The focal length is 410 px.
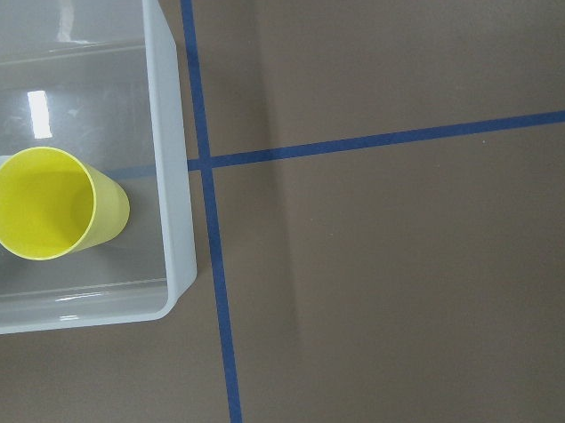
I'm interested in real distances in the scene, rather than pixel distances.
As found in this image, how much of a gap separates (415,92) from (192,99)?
193 mm

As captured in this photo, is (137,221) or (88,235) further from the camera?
(137,221)

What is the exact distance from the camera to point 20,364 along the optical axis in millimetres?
353

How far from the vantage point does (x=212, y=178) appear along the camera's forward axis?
0.36 meters

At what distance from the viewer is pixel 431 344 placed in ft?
1.14

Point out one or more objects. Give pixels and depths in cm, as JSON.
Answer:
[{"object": "cup", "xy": [52, 204], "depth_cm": 33.0}, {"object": "box", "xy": [172, 175], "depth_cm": 29.3}]

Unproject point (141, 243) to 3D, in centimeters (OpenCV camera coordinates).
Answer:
(-12.1, 2.7, 35.5)

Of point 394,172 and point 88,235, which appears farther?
point 394,172

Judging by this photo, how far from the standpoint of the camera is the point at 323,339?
0.35m

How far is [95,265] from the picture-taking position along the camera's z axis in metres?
0.35

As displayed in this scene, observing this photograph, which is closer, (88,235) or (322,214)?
(88,235)

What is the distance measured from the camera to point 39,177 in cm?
30.8

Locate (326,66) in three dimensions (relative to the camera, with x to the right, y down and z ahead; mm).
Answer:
(38, -126, 360)

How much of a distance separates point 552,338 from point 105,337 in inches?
14.89

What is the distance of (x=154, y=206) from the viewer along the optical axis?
35.6 cm

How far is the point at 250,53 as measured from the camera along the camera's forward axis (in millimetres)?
362

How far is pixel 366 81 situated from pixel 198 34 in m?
0.15

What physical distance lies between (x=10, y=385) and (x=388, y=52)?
1.423 ft
